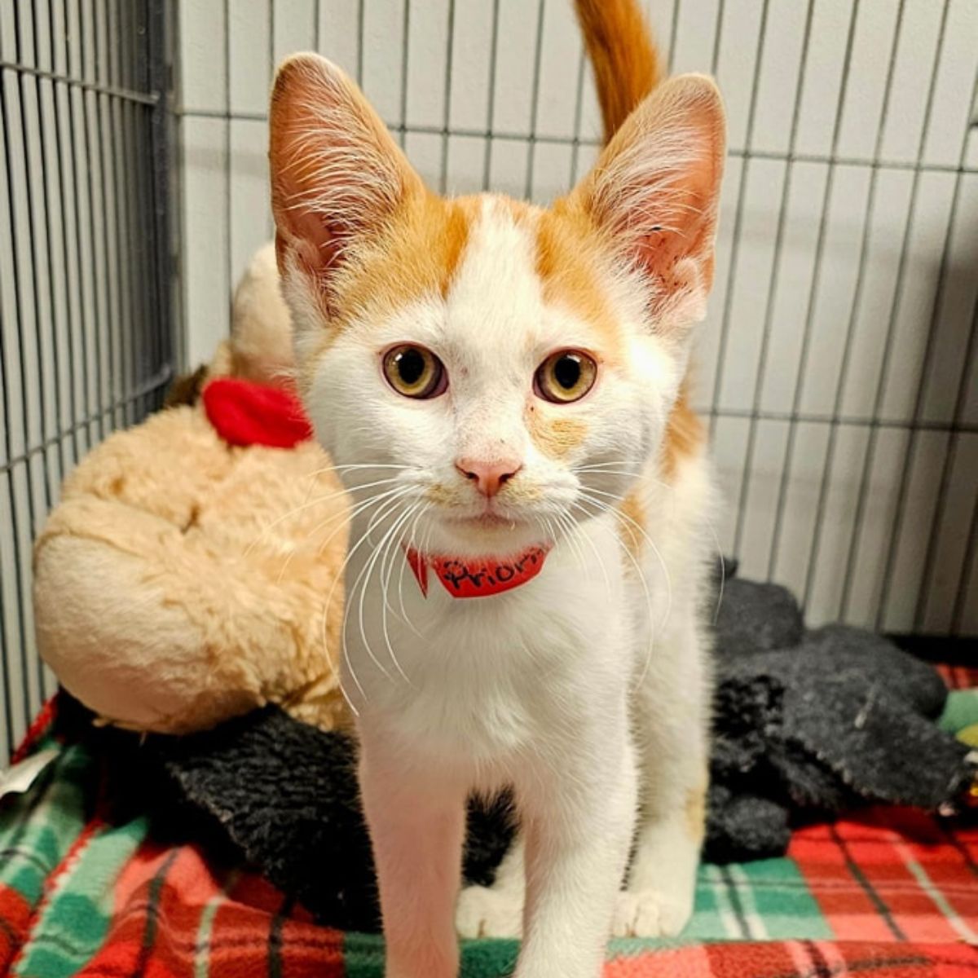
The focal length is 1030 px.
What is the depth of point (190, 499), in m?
0.365
